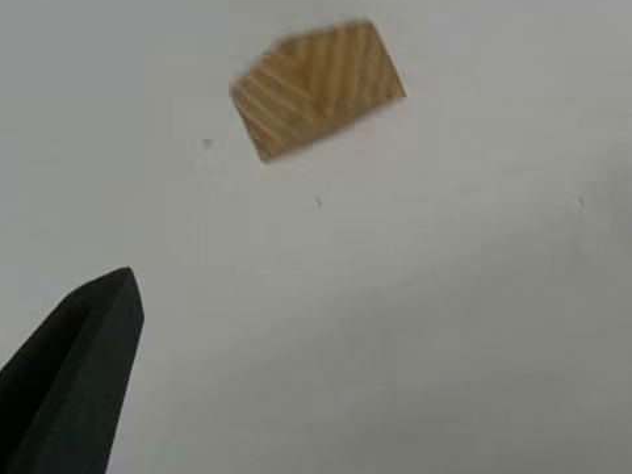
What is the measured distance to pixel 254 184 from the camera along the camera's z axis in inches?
10.49

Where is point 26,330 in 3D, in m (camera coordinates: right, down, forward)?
(-0.091, 0.030, 0.278)

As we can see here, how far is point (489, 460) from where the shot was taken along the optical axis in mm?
257

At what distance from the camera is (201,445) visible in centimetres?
27.0

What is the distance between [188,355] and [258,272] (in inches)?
1.36

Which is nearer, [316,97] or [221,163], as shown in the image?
[316,97]

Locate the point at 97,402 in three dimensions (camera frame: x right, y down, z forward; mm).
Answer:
(-26, 20, 105)

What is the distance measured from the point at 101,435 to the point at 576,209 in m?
0.184

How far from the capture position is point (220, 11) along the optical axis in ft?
0.875

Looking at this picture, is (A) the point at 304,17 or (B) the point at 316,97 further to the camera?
(A) the point at 304,17

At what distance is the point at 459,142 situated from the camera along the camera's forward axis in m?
0.257

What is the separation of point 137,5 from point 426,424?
15.5cm

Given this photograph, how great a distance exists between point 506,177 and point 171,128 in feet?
0.338

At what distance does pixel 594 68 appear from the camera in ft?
0.823

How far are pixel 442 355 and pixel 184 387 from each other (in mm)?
82

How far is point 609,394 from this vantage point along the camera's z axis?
0.825ft

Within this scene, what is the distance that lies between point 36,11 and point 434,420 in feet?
0.571

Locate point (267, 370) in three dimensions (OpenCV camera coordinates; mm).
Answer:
(-15, 42, 267)

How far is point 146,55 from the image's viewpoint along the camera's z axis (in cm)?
27.0

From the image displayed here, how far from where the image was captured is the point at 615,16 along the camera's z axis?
0.820 feet
